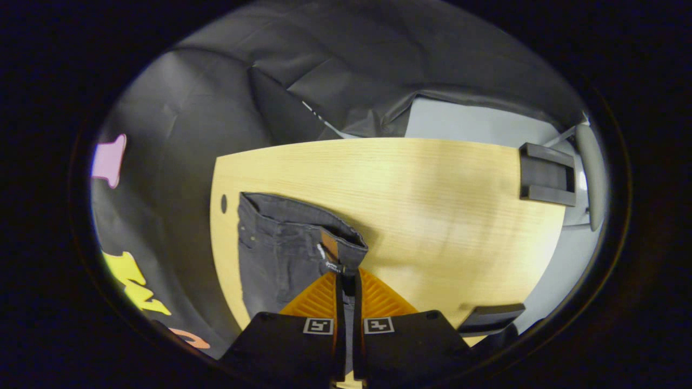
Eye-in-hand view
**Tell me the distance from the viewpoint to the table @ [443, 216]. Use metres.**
0.157 m

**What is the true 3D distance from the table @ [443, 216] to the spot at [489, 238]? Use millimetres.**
61 mm

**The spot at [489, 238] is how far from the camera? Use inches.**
5.1 in

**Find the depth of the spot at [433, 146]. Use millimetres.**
161 mm

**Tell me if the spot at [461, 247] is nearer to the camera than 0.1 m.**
no

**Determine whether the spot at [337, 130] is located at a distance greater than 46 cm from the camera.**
yes

